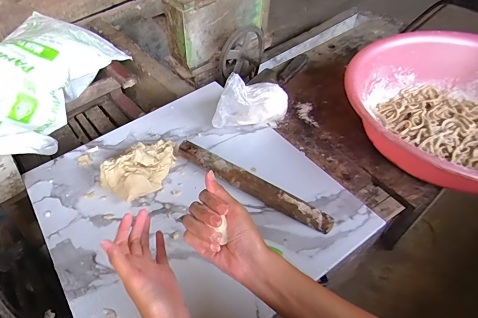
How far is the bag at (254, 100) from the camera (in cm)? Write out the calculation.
Edge pixels: (217, 102), (288, 102)
Actual span ≈ 15.0 cm
Span in pixels = 288 - 217 = 71 px
Focal length ≈ 320 px
Distance from the camera = focal length * actual span / span in pixels = 320 * 15.0 / 71 = 67.6 cm
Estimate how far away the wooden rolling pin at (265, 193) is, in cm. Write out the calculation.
Edge pixels: (178, 147), (333, 227)
Actual span ≈ 31.9 cm
Span in pixels = sqrt((333 - 178)^2 + (227 - 147)^2) = 174 px
Distance from the camera = focal length * actual span / span in pixels = 320 * 31.9 / 174 = 58.7 cm
